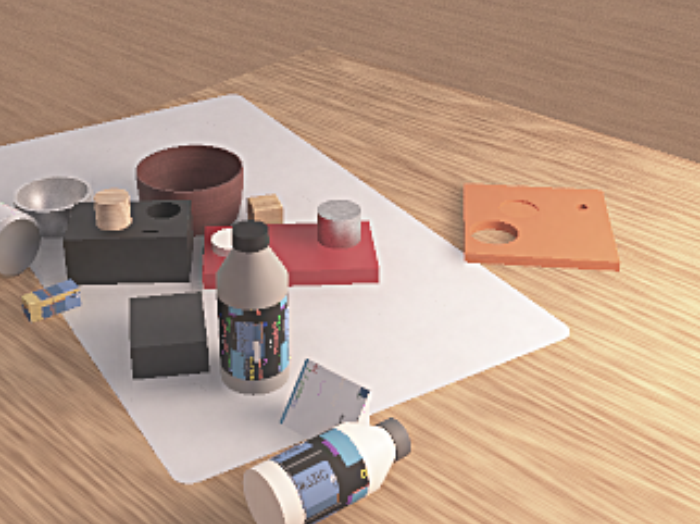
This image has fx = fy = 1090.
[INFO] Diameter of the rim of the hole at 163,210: 3 cm
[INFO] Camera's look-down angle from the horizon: 31 degrees
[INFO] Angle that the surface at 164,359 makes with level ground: 90 degrees
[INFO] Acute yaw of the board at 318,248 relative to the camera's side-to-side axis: 5 degrees
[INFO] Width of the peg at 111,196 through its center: 3 cm
